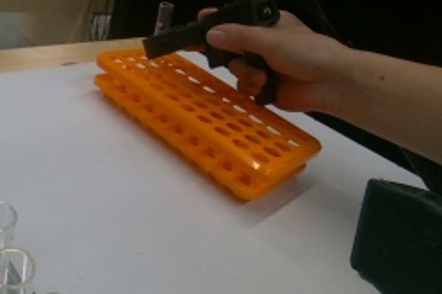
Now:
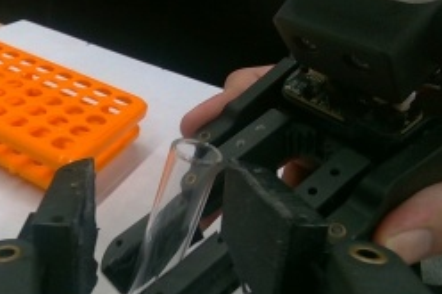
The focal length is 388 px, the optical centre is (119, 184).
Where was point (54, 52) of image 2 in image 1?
hidden
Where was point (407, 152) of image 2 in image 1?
out of view
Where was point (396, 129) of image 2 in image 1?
out of view
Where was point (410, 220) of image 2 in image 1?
out of view
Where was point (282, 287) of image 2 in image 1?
on the gripper
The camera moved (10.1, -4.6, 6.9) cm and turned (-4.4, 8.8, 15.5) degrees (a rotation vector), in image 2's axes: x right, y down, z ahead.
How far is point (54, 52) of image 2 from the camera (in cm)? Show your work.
Same point in image 1: hidden, so can't triangulate
Estimated depth ~ 52.6 cm
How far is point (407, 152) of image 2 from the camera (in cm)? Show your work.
Same point in image 1: out of view, so can't triangulate
Estimated depth ~ 11.7 cm
